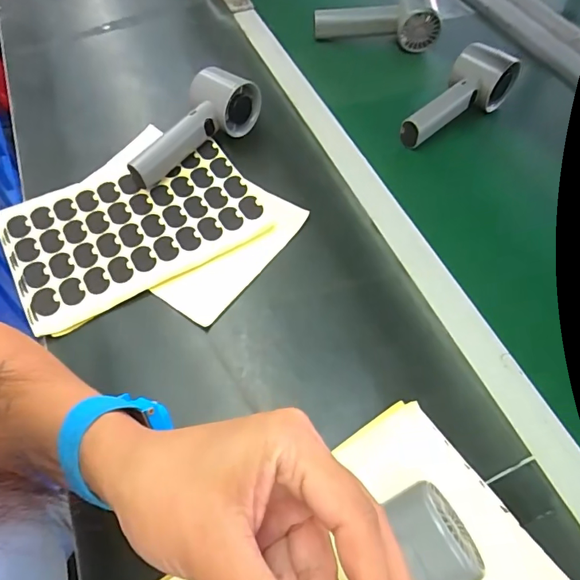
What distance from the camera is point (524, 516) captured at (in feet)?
0.98

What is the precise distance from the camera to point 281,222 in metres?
0.43

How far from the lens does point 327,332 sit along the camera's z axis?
1.255ft

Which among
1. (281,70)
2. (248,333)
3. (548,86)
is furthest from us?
(548,86)

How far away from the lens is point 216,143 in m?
0.49

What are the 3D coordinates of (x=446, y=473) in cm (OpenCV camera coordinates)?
(10.4, 12.2, 30.7)

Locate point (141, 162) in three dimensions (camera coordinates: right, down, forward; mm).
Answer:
(-139, -119, 432)

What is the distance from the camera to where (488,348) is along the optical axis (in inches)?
14.44

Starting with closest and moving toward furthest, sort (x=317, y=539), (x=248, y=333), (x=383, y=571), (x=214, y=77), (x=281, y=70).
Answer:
1. (x=383, y=571)
2. (x=317, y=539)
3. (x=248, y=333)
4. (x=214, y=77)
5. (x=281, y=70)

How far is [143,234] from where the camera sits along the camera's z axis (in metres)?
0.43

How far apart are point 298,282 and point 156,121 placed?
25.5 cm

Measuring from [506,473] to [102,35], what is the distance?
0.71m

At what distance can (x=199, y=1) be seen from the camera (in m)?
0.66

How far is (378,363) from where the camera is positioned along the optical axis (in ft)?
1.20

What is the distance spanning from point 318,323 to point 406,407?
0.322 feet

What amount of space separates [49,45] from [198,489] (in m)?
0.70

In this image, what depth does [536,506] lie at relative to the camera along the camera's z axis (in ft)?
0.99

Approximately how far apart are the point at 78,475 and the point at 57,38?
26.68 inches

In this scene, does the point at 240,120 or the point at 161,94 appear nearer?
the point at 240,120

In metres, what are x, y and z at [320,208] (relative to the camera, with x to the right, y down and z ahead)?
(0.029, -0.079, 0.448)

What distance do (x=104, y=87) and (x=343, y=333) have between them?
446 mm

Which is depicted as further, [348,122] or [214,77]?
[348,122]

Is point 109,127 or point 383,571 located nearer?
point 383,571
